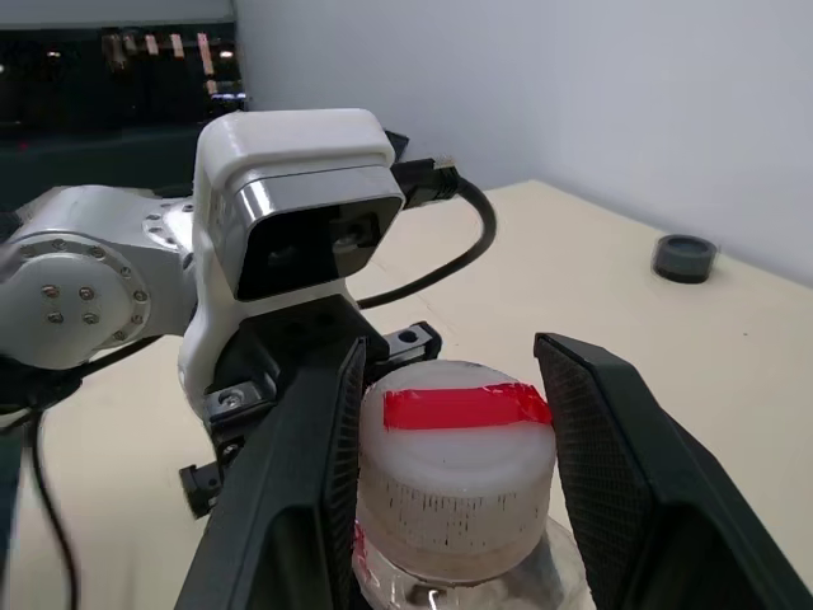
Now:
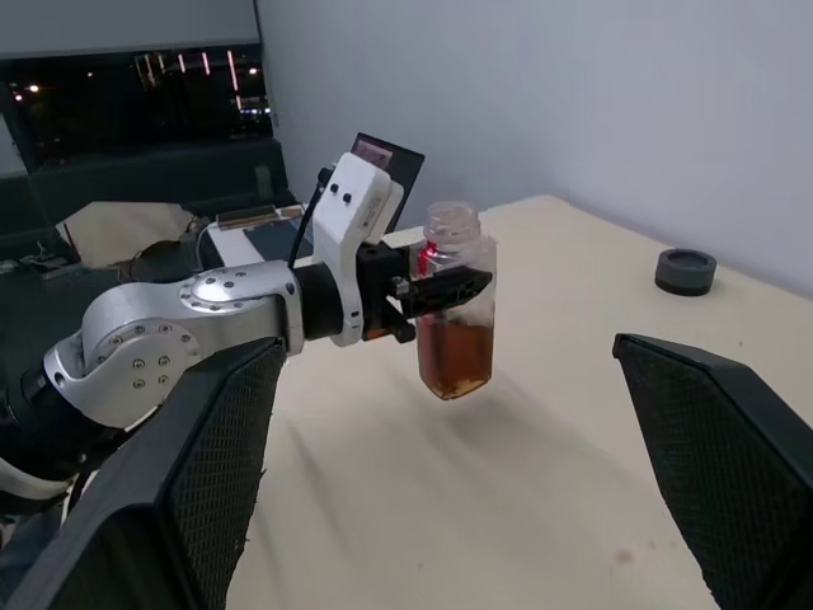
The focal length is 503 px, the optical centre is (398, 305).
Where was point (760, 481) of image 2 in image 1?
on the gripper
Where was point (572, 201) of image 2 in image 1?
[561, 187]
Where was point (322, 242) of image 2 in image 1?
moved
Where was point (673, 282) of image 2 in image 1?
[671, 269]
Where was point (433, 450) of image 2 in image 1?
hidden
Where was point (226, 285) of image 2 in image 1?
moved
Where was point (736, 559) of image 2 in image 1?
on the gripper
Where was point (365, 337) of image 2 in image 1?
moved
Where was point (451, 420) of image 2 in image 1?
hidden
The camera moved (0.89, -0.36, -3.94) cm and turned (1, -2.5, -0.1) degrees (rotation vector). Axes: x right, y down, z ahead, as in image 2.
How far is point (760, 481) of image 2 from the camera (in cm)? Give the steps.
Match in image 1: it moves with the camera, so can't triangulate
Estimated depth ≈ 6.3 cm
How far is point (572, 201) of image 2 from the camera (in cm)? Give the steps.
Match in image 1: (561, 187)
Lens distortion: small
With the camera's turn undone = (561, 187) rotated by (-1, 2.5, 0.1) degrees = (585, 195)
Parallax in x = 585 - 572 = 13 px
Pixels from centre = 585 - 398 = 187 px
Depth = (focal length · move right - pixels from centre · move ahead) / parallax = (503 · 0.89 - 187 · (-3.94)) / 13 = (447.67 - (-736.78)) / 13 = 1184.45 / 13 = 91.1 cm
